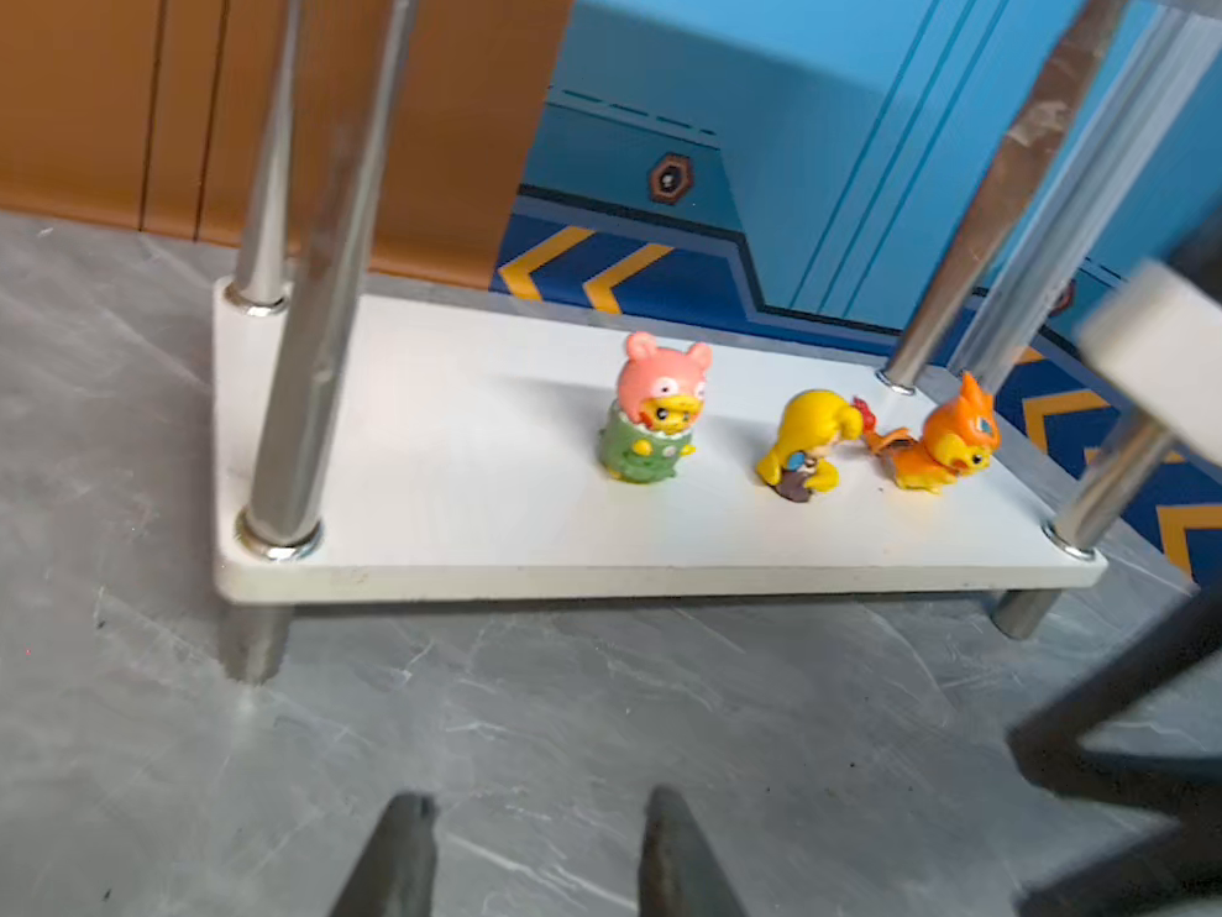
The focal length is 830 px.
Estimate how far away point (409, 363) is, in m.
0.418
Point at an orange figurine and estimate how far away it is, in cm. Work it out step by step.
Location: (958, 440)
Opposite edges: (871, 451), (995, 422)
Size in pixels = sqrt((995 - 871)**2 + (451 - 422)**2) = 127 px
Actual size ~ 6.7 cm
Depth = focal length * actual size / size in pixels = 830 * 6.7 / 127 = 43.8 cm
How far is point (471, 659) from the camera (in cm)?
36.5
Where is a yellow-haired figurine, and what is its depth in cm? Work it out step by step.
Location: (818, 419)
Opposite edges: (785, 498), (836, 395)
Size in pixels = sqrt((836 - 785)**2 + (498 - 395)**2) = 115 px
Actual size ~ 5.7 cm
Depth = focal length * actual size / size in pixels = 830 * 5.7 / 115 = 41.1 cm
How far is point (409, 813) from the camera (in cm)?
8.8
